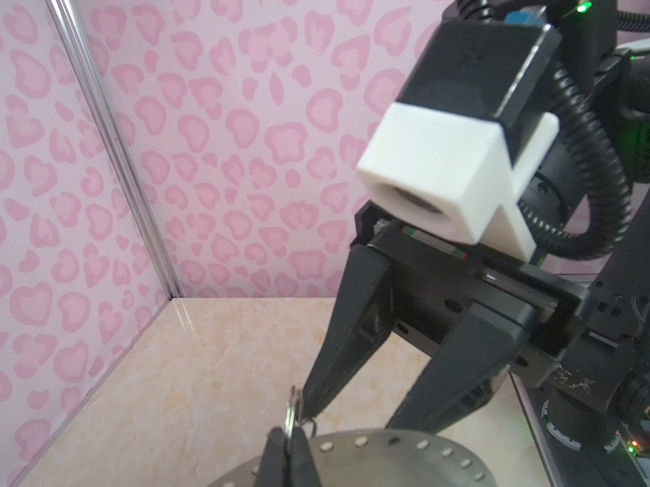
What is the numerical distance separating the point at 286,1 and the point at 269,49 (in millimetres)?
72

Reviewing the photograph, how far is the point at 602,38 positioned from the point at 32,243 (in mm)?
722

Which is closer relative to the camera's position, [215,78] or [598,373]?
[598,373]

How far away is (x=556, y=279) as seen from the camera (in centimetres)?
13.8

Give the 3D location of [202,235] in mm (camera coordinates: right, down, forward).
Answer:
(-306, -17, 787)

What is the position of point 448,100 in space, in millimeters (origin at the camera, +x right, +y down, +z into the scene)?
(29, -32, 86)

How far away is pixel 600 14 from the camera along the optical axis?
15.9 cm

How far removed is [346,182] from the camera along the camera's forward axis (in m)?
0.692

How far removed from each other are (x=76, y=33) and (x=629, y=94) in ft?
2.667

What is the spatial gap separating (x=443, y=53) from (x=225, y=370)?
0.598m

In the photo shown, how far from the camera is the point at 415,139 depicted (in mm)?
89

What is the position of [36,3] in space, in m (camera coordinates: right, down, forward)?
(-0.522, -0.406, 0.552)

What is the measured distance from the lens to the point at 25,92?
1.712ft

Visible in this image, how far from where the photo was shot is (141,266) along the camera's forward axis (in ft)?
2.499

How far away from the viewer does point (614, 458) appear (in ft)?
1.317

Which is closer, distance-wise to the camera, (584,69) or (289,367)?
(584,69)

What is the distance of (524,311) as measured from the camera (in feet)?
0.435

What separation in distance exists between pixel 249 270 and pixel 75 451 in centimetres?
46.8

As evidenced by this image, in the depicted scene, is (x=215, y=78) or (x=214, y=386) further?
(x=215, y=78)

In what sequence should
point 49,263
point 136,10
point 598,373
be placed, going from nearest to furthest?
point 598,373
point 49,263
point 136,10

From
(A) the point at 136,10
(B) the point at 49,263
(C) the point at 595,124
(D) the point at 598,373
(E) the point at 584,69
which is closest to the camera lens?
(C) the point at 595,124

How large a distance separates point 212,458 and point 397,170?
1.639 feet

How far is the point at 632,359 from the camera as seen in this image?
344mm
